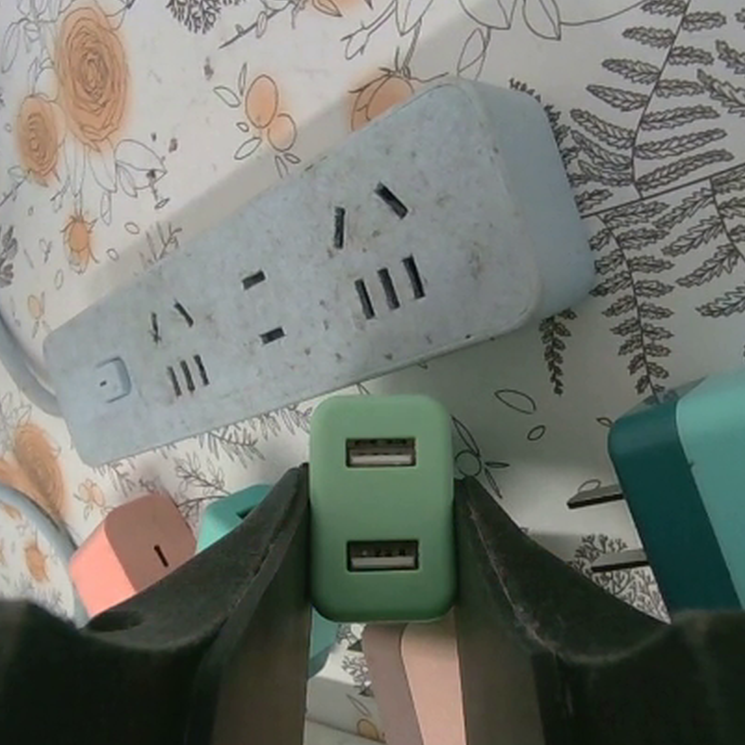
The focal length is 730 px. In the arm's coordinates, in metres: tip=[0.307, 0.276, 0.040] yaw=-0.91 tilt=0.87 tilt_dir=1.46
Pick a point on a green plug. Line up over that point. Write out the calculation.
Green plug: pixel (383, 506)
Where the gripper would land: (465, 453)
Offset right in the picture ≈ 0.013 m (as if seen from straight overhead; perspective puts the point's pixel left of the landing spot)
Offset up in the picture ≈ 0.007 m (as if seen from straight overhead; perspective puts the point's pixel below the landing spot)
Picture right, in the arm's axes = (cos(yaw), sin(yaw)) = (cos(-0.91), sin(-0.91)) = (0.614, -0.790)
Picture up, in the arm's axes = (-sin(yaw), cos(yaw)) = (0.790, 0.614)
Move = offset right · picture right + offset up · picture up = 0.013 · (0.614, -0.790) + 0.007 · (0.790, 0.614) = (0.014, -0.006) m
Target = tip + move = (0.307, 0.276) + (0.014, -0.006) = (0.321, 0.270) m
Length of the move = √(0.014² + (-0.006)²) = 0.015 m
Already lined up (within 0.02 m)? 0.015 < 0.02, so yes
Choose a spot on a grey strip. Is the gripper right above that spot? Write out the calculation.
Grey strip: pixel (264, 311)
Where the gripper would land: (465, 453)
Offset right in the picture ≈ -0.033 m
Offset up in the picture ≈ 0.034 m
Picture right, in the arm's axes = (cos(yaw), sin(yaw)) = (cos(-0.91), sin(-0.91)) = (0.614, -0.790)
Picture up, in the arm's axes = (-sin(yaw), cos(yaw)) = (0.790, 0.614)
Move = offset right · picture right + offset up · picture up = -0.033 · (0.614, -0.790) + 0.034 · (0.790, 0.614) = (0.007, 0.047) m
Target = tip + move = (0.307, 0.276) + (0.007, 0.047) = (0.314, 0.323) m
Length of the move = √(0.007² + 0.047²) = 0.048 m
Lined up (within 0.02 m)? 0.048 ≥ 0.02, so no
